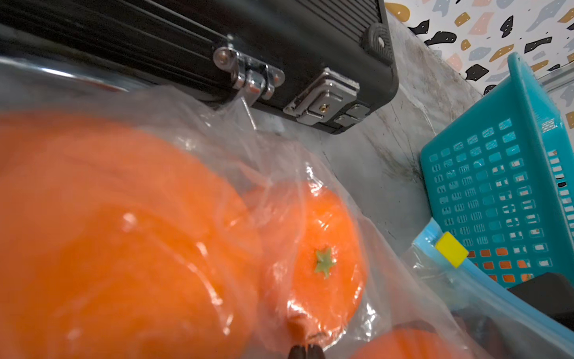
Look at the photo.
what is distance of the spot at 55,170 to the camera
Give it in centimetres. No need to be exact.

7

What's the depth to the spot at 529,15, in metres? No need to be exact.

0.41

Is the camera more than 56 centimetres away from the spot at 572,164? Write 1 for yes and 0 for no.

0

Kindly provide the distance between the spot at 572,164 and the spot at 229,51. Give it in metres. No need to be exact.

0.45

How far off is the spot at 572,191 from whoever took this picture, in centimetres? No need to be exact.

32

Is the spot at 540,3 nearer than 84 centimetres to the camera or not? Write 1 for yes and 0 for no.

1

